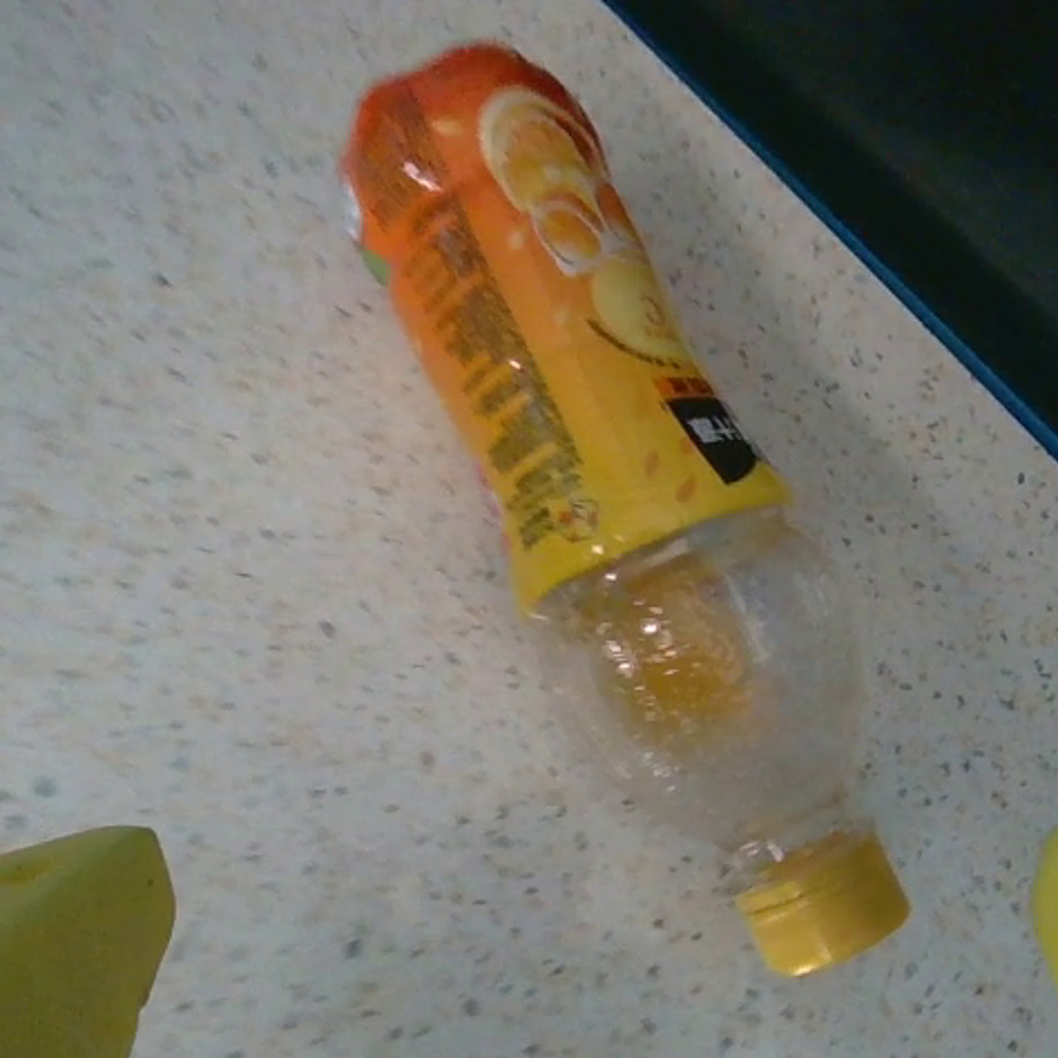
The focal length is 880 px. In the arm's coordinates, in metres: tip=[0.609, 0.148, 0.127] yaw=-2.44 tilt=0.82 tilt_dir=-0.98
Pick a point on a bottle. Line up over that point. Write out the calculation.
Bottle: at (695, 619)
Where the gripper would land: (541, 866)
Gap right in the image ≈ 0.024 m
Gap up in the image ≈ 0.042 m
Image right, in the arm's axes = (cos(yaw), sin(yaw)) = (cos(-2.44), sin(-2.44)) = (-0.764, -0.645)
Image up, in the arm's axes = (-sin(yaw), cos(yaw)) = (0.645, -0.764)
Move = gap right × image right + gap up × image up = 0.024 × (-0.764, -0.645) + 0.042 × (0.645, -0.764) = (0.009, -0.048) m
Target = tip + move = (0.609, 0.148) + (0.009, -0.048) = (0.618, 0.100) m
Length of the move = √(0.009² + (-0.048)²) = 0.049 m
Lined up to begin with (within 0.02 m)? 0.049 ≥ 0.02, so no
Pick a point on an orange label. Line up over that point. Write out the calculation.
Orange label: at (496, 228)
Where the gripper would land: (541, 866)
Gap right in the image ≈ -0.015 m
Gap up in the image ≈ 0.124 m
Image right, in the arm's axes = (cos(yaw), sin(yaw)) = (cos(-2.44), sin(-2.44)) = (-0.764, -0.645)
Image up, in the arm's axes = (-sin(yaw), cos(yaw)) = (0.645, -0.764)
Move = gap right × image right + gap up × image up = -0.015 × (-0.764, -0.645) + 0.124 × (0.645, -0.764) = (0.091, -0.085) m
Target = tip + move = (0.609, 0.148) + (0.091, -0.085) = (0.700, 0.063) m
Length of the move = √(0.091² + (-0.085)²) = 0.125 m
Lined up to begin with (within 0.02 m)? 0.125 ≥ 0.02, so no
